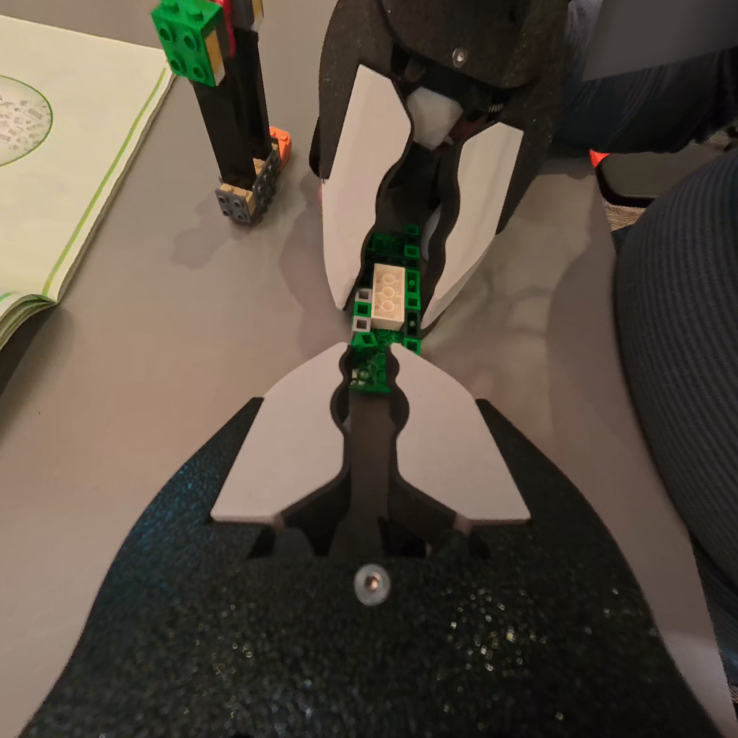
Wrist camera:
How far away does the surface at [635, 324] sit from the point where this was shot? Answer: Roughly 182 millimeters
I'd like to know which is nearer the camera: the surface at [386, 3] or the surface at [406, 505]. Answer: The surface at [406, 505]
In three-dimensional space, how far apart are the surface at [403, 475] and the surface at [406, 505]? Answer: Roughly 7 millimeters
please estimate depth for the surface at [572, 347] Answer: Roughly 189 millimeters
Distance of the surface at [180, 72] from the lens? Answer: Roughly 111 millimeters
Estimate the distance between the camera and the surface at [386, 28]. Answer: Roughly 113 millimeters
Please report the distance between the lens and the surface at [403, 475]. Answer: Roughly 72 millimeters
